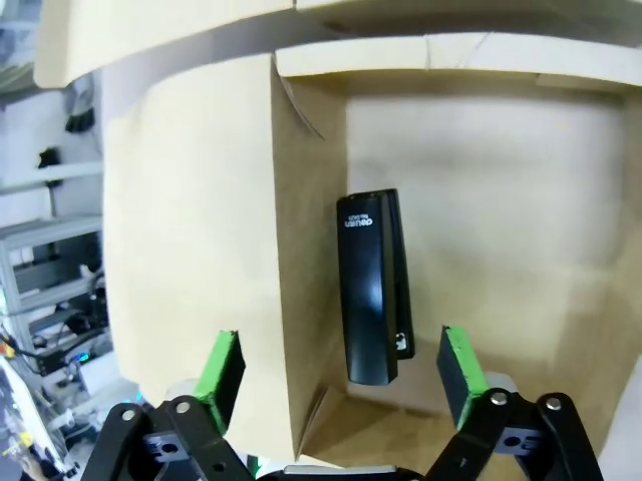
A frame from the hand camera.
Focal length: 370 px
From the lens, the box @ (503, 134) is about 19.2 cm away.
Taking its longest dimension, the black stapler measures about 11.5 cm.
